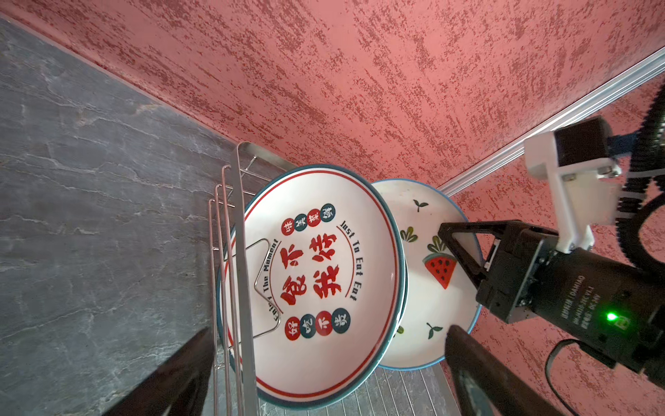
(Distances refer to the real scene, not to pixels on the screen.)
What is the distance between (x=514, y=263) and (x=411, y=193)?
137mm

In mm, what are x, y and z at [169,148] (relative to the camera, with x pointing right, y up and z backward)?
(-215, 73, -314)

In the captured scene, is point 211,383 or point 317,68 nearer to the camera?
point 211,383

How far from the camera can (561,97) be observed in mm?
568

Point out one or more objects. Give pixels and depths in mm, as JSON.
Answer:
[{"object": "red-character plate", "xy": [316, 274], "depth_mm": 224}]

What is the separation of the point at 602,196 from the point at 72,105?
48.6 cm

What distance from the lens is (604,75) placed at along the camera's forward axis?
54.2 cm

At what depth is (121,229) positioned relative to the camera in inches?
8.99

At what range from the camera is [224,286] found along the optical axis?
0.816ft

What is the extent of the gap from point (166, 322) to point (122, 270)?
59 millimetres

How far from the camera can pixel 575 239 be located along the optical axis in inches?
6.40

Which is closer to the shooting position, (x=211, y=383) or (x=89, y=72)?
(x=211, y=383)

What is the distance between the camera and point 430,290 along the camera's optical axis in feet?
0.859

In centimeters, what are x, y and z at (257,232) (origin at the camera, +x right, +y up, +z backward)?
(-8.2, -2.7, -26.5)

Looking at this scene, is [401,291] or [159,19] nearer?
[401,291]

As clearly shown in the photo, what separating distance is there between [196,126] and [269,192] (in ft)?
0.669

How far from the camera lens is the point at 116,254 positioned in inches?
8.51

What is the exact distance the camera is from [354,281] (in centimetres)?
20.6
